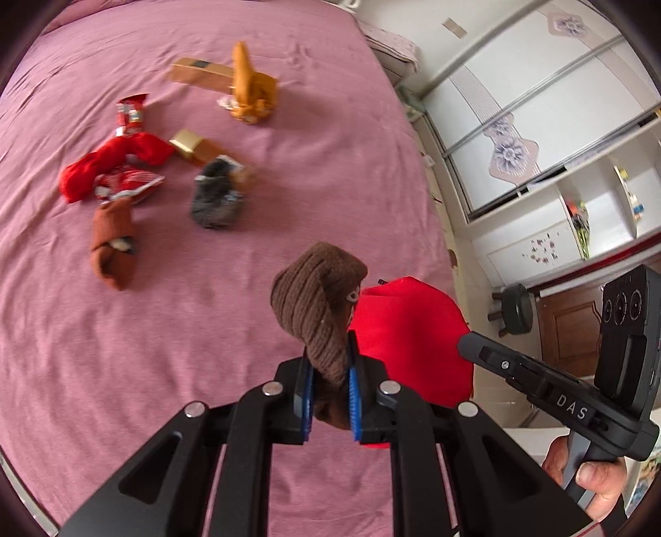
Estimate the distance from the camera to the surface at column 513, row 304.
1.3 m or so.
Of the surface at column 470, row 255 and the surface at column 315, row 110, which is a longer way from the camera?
My answer is the surface at column 470, row 255.
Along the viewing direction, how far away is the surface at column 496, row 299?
The depth is 1.5 m.
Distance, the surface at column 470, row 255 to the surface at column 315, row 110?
Looks like 1.5 m.
